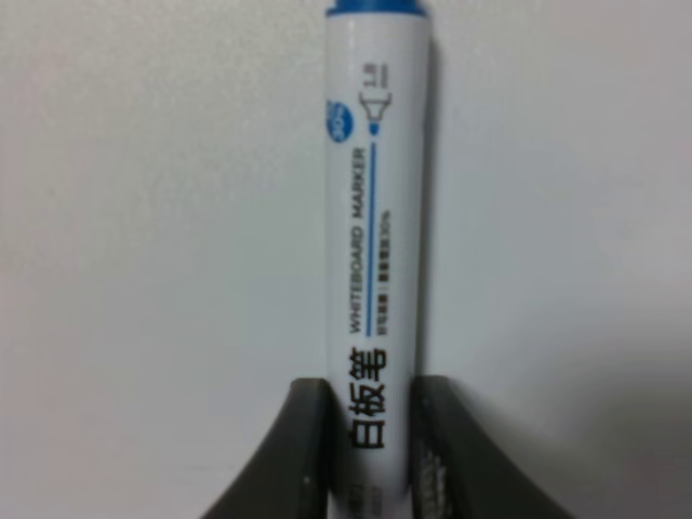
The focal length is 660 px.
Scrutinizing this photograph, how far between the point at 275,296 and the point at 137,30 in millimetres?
50

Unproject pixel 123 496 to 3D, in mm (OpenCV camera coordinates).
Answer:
(-44, 46, 130)

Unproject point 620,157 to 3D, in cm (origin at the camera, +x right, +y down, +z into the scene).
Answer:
(4.6, -1.7, 11.2)

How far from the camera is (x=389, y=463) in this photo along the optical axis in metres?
0.110

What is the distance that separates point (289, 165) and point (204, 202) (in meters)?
0.016

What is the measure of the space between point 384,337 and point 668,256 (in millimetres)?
53

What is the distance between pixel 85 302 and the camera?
0.397 feet

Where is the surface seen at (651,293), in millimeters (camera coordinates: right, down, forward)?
(53, 6, 117)

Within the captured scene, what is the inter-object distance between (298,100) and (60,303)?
57 mm

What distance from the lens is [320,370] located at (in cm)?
12.2

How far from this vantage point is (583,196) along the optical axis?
0.373 ft

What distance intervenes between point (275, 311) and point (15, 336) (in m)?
0.048

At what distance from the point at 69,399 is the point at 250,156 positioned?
0.191ft

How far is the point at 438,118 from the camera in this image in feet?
0.366

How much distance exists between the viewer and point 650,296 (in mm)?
117

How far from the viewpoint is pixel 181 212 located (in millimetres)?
117

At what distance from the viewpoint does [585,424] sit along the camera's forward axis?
12.3 cm

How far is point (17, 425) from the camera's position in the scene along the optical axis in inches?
5.01
